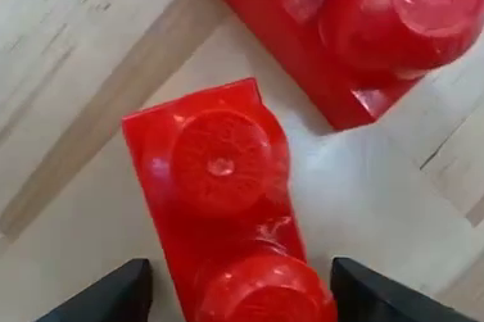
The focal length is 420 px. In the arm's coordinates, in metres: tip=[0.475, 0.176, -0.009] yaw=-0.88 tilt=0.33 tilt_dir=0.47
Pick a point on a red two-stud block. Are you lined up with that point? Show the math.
Red two-stud block: pixel (206, 140)
Going straight down, the gripper lands at: (245, 278)
Gap right in the image: about -0.014 m
Gap up in the image: about 0.031 m
Image right, in the arm's axes = (cos(yaw), sin(yaw)) = (cos(-0.88), sin(-0.88)) = (0.637, -0.771)
Image up, in the arm's axes = (-sin(yaw), cos(yaw)) = (0.771, 0.637)
Move = gap right * image right + gap up * image up = -0.014 * (0.637, -0.771) + 0.031 * (0.771, 0.637) = (0.015, 0.031) m
Target = tip + move = (0.475, 0.176) + (0.015, 0.031) = (0.490, 0.207) m
Distance to move = sqrt(0.015^2 + 0.031^2) = 0.034 m
Lined up (within 0.02 m)? 0.034 >= 0.02, so no
